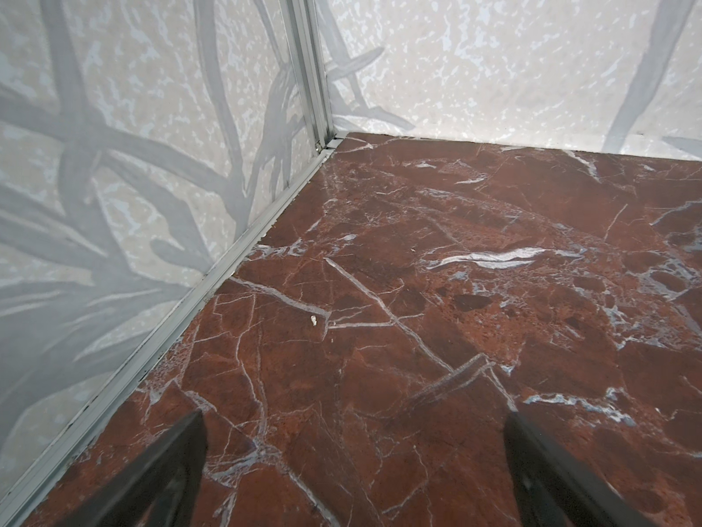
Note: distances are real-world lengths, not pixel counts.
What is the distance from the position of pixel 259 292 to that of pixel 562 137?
40.0cm

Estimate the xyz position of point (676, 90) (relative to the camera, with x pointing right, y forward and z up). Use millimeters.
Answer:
(338, 297, 168)

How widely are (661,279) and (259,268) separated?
32.2 centimetres

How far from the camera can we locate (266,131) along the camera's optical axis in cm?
39.6

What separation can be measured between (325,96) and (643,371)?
457 millimetres

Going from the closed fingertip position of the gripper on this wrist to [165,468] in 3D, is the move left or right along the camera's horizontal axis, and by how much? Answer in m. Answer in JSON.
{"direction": "left", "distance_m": 0.050}

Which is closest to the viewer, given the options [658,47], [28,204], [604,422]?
[604,422]

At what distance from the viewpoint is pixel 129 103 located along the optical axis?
0.822 ft

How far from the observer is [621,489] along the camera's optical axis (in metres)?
0.14

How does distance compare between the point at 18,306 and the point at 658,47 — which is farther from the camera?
the point at 658,47

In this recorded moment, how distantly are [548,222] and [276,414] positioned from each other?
0.892 feet

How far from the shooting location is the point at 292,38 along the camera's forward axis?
15.34 inches

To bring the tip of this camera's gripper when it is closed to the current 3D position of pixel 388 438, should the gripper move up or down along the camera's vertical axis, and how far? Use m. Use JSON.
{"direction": "down", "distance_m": 0.045}

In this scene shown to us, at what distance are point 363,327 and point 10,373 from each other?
0.26m

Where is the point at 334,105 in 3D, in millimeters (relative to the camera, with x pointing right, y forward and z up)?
(-25, 461, 232)

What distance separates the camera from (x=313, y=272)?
0.869 feet

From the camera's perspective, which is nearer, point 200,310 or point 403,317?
point 403,317

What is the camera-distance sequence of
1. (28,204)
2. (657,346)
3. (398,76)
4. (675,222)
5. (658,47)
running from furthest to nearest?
(398,76) > (658,47) > (675,222) > (28,204) > (657,346)

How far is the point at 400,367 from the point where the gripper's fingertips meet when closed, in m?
0.11

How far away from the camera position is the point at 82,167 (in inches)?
9.13

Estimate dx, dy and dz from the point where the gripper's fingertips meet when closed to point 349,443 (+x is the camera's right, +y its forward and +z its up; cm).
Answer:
(-0.3, 7.8, -4.8)

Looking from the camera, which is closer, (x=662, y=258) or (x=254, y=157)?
(x=662, y=258)

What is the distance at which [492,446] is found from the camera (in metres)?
0.16

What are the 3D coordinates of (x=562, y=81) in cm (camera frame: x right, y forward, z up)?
(24.2, 33.0, 19.4)

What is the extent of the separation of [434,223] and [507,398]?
0.516 ft

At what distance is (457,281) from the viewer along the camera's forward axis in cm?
23.8

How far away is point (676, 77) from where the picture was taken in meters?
0.29
